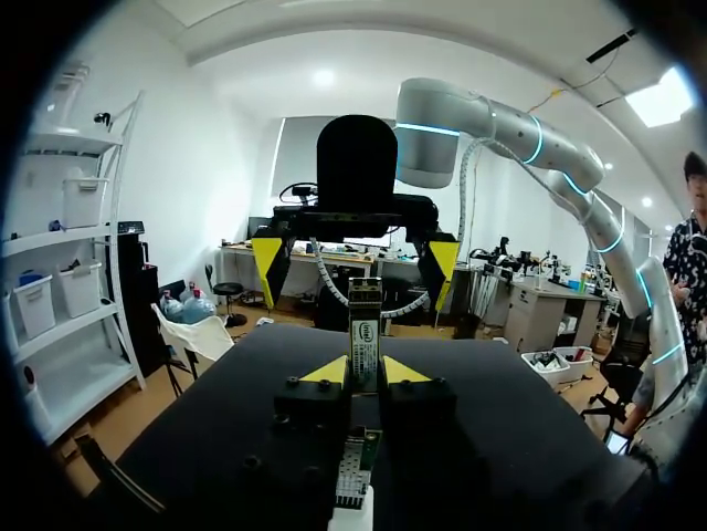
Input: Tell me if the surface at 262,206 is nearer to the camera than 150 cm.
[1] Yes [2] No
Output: [2] No
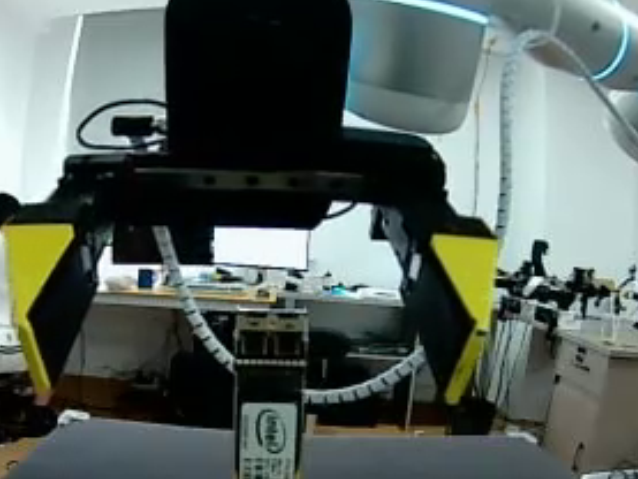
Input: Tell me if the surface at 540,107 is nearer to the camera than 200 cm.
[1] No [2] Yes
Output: [1] No
